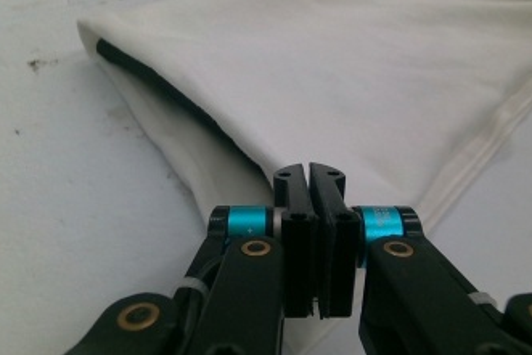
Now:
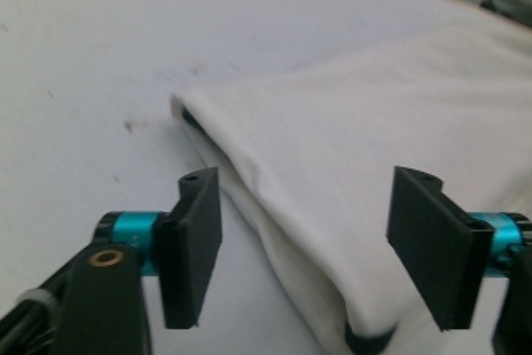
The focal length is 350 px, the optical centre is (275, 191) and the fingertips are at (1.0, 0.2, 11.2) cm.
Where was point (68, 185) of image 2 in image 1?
out of view
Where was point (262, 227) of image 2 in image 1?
[198, 184]
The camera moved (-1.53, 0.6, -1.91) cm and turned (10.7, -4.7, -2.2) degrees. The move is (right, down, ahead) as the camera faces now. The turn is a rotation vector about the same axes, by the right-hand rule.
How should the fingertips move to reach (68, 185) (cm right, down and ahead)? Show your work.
Match in image 1: out of view, so can't triangulate
Estimated depth ≈ 17.0 cm
Right of the camera = (x - centre x) · depth / focal length = (68 - 275) · 17.0 / 350 = -10.1 cm
Down from the camera = (y - centre y) · depth / focal length = (185 - 191) · 17.0 / 350 = -0.3 cm
From the fingertips = (right, down, depth) - fingertips = (-10.1, -0.3, 17.0) - (1.0, 0.2, 11.2) = (-11.1, -0.5, 5.8) cm
Between the fingers? no
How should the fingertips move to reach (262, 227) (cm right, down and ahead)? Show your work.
Match in image 1: (198, 184)
Lens distortion: small
Without the rotation = (198, 184) rotated by (-10.7, 4.7, 2.2) degrees = (226, 247)
Shift in x = 226 - 262 = -36 px
Pixels from centre = 226 - 275 = -49 px
Depth = (focal length · move right - pixels from centre · move ahead) / shift = (350 · (-1.53) - (-49) · (-1.91)) / (-36) = (-535.5 - 93.59) / (-36) = -629.09 / (-36) = 17.5 cm
Right of the camera = (x - centre x) · depth / focal length = (262 - 275) · 17.5 / 350 = -0.7 cm
Down from the camera = (y - centre y) · depth / focal length = (227 - 191) · 17.5 / 350 = 1.8 cm
From the fingertips = (right, down, depth) - fingertips = (-0.7, 1.8, 17.5) - (1.0, 0.2, 11.2) = (-1.7, 1.6, 6.3) cm
Between the fingers? no
